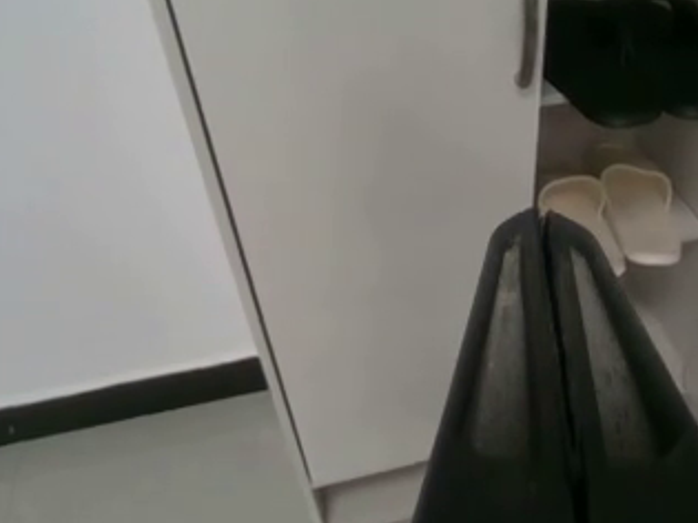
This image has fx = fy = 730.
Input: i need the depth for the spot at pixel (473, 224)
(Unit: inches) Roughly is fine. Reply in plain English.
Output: Somewhere near 23 inches.
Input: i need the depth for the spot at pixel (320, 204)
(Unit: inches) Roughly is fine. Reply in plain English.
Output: Somewhere near 21 inches.
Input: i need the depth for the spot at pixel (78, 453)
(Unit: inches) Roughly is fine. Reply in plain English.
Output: Somewhere near 41 inches.
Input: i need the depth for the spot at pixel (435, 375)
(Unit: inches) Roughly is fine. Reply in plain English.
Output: Somewhere near 28 inches.
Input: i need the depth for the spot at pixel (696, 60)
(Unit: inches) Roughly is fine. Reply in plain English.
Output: Somewhere near 23 inches.
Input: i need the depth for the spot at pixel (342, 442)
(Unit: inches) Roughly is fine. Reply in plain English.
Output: Somewhere near 29 inches.
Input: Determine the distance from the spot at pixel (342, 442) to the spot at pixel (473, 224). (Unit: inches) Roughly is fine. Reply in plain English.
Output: I'd say 11 inches.
